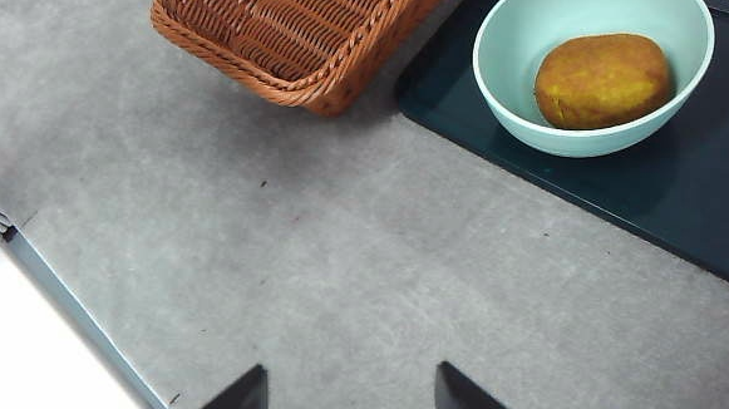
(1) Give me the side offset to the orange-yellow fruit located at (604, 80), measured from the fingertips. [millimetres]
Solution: 135 millimetres right
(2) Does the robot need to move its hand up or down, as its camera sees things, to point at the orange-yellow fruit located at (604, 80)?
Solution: Up
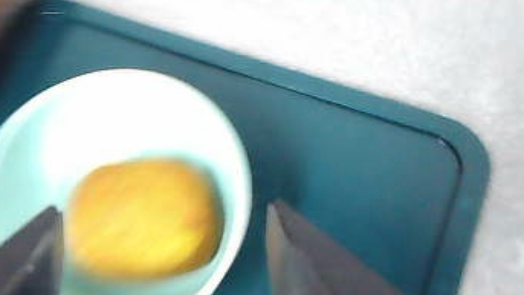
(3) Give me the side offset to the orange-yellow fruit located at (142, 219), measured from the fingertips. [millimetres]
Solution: 9 millimetres left
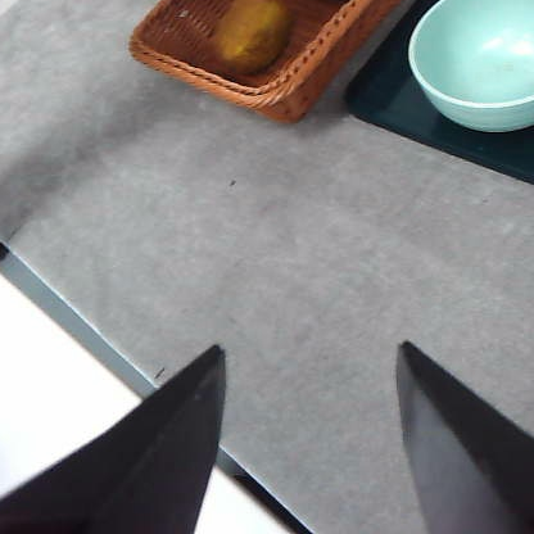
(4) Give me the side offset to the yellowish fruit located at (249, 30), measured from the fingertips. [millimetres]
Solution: 49 millimetres left
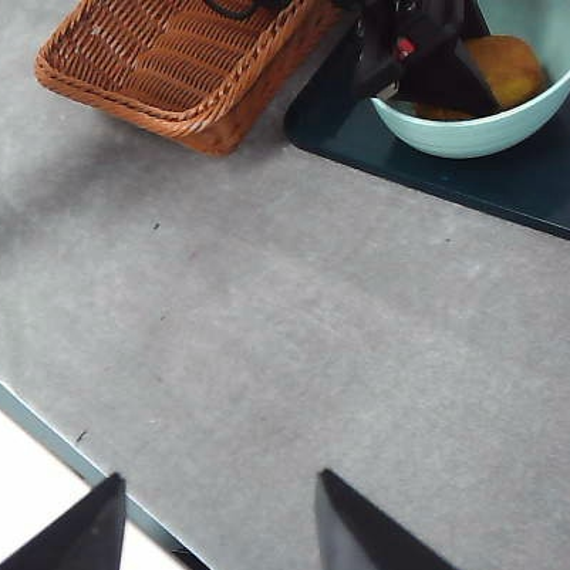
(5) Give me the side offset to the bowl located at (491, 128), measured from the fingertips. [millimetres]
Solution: 139 millimetres right
